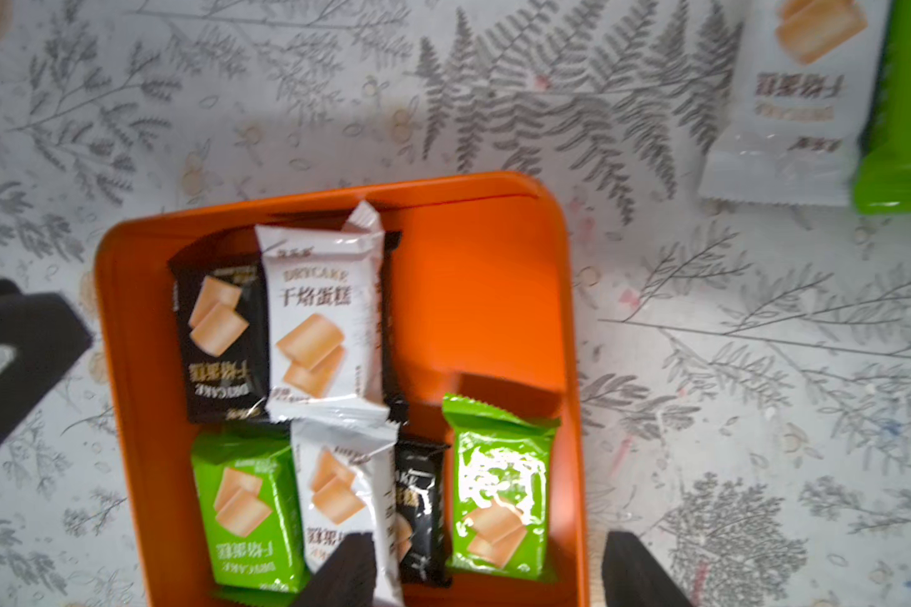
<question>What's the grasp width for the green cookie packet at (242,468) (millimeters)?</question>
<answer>approx. 46 mm</answer>
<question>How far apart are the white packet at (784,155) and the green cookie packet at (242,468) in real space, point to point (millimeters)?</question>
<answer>approx. 254 mm</answer>
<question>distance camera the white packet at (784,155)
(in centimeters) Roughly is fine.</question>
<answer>approx. 16 cm</answer>
